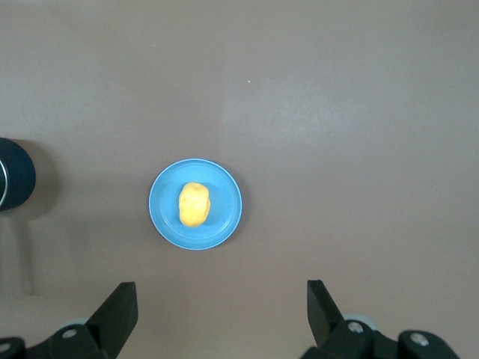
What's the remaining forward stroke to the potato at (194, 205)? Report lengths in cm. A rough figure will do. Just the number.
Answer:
42
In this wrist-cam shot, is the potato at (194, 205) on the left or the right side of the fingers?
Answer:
left
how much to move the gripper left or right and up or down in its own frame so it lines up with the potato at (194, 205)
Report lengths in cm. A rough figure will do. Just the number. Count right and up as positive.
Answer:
-8, -4
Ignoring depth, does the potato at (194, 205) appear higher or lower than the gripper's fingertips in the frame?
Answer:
higher
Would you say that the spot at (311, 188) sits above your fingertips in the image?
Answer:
yes
